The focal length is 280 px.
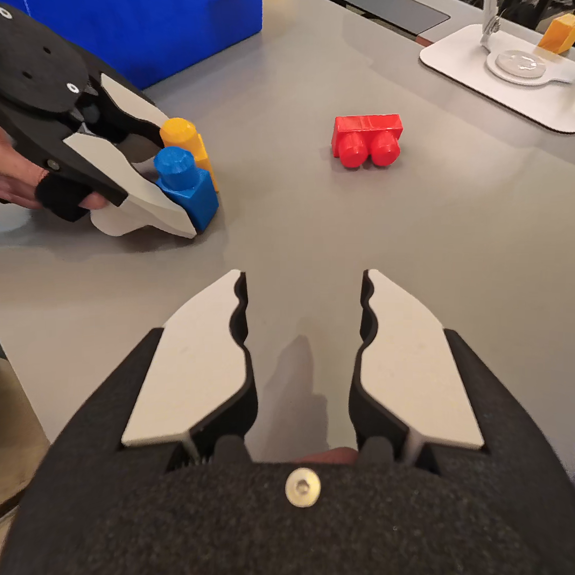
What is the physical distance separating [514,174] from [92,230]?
0.406 m

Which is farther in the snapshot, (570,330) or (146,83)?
(146,83)

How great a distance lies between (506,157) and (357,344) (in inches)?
10.76

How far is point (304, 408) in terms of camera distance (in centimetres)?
18.1

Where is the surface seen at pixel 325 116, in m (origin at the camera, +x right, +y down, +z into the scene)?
(0.046, -0.196, 0.326)

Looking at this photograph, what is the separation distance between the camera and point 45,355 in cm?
20.3

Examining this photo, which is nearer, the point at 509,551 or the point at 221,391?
the point at 509,551

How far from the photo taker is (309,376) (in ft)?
0.625

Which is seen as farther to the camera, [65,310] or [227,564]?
[65,310]

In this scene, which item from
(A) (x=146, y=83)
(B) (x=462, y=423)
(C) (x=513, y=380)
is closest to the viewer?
(B) (x=462, y=423)

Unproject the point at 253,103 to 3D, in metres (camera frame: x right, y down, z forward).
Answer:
(-0.037, -0.214, 0.338)

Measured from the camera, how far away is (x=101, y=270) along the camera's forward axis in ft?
0.769

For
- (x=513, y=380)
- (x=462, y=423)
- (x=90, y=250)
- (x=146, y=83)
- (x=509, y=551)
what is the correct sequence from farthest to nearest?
(x=146, y=83), (x=90, y=250), (x=513, y=380), (x=462, y=423), (x=509, y=551)

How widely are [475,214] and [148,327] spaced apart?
296 millimetres

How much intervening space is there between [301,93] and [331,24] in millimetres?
187

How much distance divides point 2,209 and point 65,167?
0.500 feet

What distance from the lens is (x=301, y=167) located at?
0.287 m

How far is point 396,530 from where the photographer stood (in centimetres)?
4.2

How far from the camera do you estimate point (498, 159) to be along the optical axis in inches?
11.31

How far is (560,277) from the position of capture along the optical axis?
0.219 m

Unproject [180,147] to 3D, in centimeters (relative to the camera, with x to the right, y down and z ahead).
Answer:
(-7.5, -10.0, 21.1)

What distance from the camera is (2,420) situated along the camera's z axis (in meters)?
0.260

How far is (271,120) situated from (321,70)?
0.401 feet
